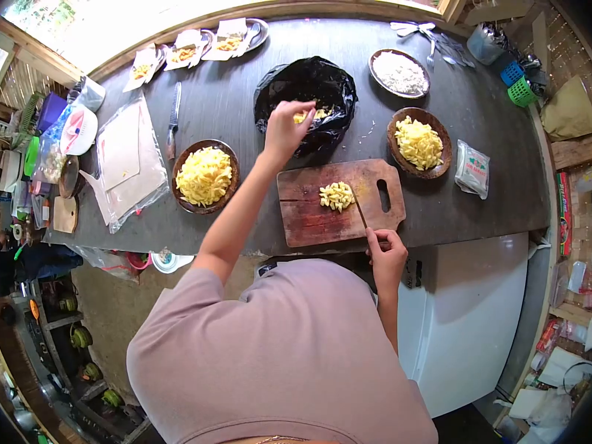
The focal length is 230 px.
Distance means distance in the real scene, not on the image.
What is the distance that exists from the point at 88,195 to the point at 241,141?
67.5cm

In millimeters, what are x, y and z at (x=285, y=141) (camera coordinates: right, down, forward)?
(-20, -151, 406)

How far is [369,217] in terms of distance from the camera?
51.6 cm

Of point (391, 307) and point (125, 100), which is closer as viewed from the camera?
point (391, 307)

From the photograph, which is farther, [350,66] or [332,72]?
[350,66]

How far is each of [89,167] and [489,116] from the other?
5.039 feet

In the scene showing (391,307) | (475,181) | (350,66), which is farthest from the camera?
(350,66)

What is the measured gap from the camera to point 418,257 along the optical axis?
28.83 inches

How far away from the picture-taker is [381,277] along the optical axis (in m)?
0.412

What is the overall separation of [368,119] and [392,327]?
1.633 feet

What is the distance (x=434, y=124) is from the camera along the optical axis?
0.496 meters

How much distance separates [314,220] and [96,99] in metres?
1.063

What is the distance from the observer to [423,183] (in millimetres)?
519

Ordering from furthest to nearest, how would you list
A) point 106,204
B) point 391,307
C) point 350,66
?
1. point 106,204
2. point 350,66
3. point 391,307

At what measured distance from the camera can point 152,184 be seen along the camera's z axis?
1.866 feet

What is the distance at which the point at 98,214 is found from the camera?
1.939 ft

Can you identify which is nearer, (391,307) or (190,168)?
(391,307)

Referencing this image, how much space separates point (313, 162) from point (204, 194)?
10.84 inches

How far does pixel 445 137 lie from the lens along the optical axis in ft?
1.599

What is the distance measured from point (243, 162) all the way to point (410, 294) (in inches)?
29.48

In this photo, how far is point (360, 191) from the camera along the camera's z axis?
1.705ft

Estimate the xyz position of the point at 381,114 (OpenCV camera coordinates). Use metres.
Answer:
(0.233, -0.287, 0.534)

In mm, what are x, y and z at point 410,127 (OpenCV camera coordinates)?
(297, -239, 497)
